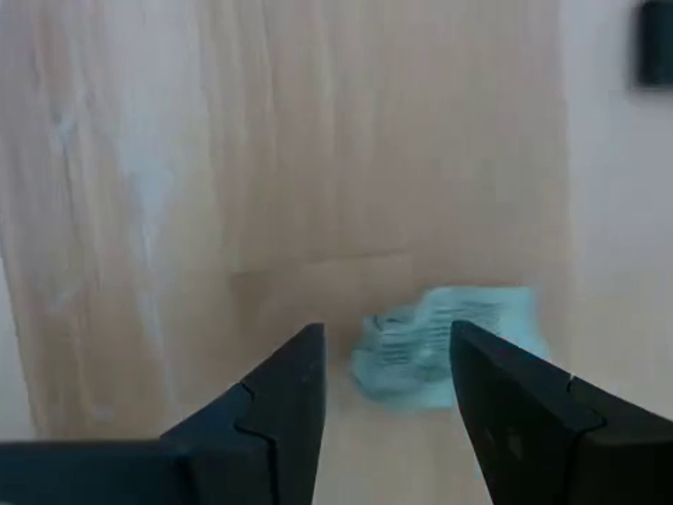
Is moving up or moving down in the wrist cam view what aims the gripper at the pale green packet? down
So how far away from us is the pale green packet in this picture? 12.3 centimetres
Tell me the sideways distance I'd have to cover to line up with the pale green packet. 0.5 centimetres right
